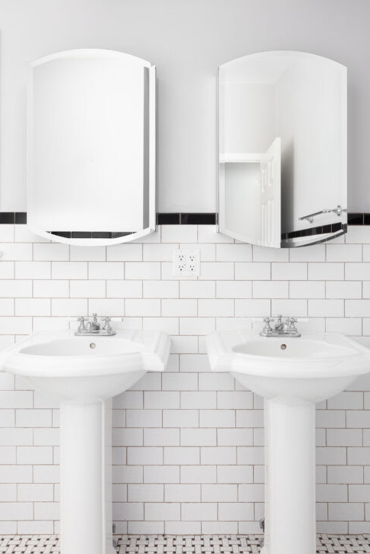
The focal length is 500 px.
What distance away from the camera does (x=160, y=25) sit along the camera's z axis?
2.16m

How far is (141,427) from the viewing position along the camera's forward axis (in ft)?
7.46

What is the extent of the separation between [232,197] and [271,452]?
3.38ft

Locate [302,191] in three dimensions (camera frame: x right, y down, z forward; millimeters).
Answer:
(506, -368, 2118)

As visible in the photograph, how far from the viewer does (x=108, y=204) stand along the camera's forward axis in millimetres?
2148

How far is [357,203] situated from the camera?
221 cm

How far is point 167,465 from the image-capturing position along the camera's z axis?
2.28 meters

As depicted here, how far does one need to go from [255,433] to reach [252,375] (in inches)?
26.9

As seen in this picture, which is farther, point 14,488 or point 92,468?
point 14,488

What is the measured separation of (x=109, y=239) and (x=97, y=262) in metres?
0.15

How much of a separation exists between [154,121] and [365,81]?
97cm

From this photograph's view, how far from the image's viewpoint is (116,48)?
2.18 metres

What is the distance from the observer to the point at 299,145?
210 centimetres

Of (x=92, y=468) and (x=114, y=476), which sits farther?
(x=114, y=476)

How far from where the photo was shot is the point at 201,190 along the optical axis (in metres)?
2.21

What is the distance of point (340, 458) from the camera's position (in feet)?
7.46

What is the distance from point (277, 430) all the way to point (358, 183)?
1.13 meters

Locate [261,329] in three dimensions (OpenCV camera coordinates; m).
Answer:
(0.34, 0.23, 2.22)

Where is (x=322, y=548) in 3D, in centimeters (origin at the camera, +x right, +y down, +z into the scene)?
(58, 115, 219)

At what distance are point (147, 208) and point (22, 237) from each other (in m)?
0.59

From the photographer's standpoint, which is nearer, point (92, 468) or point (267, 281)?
point (92, 468)
